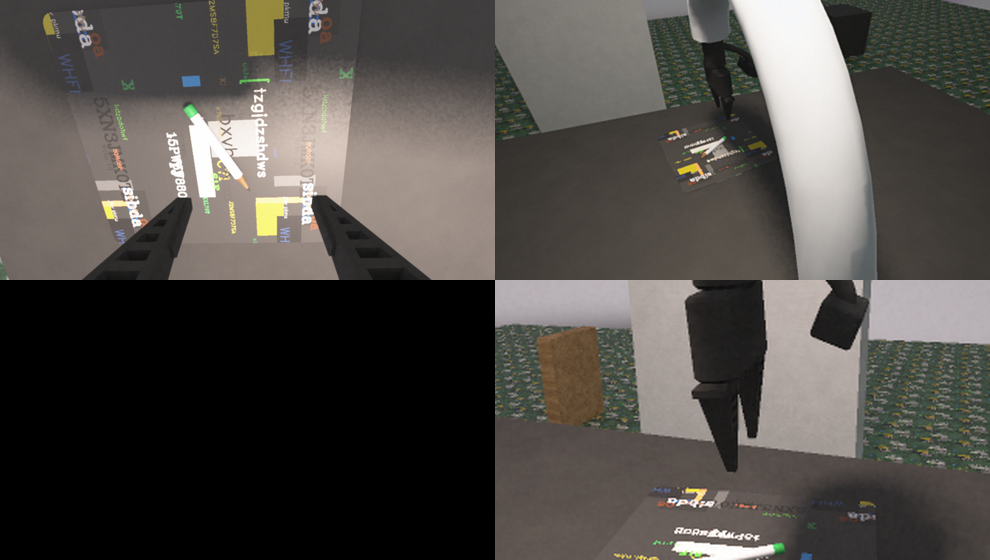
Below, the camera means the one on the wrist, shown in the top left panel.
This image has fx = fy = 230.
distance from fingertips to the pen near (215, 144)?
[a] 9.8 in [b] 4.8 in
b
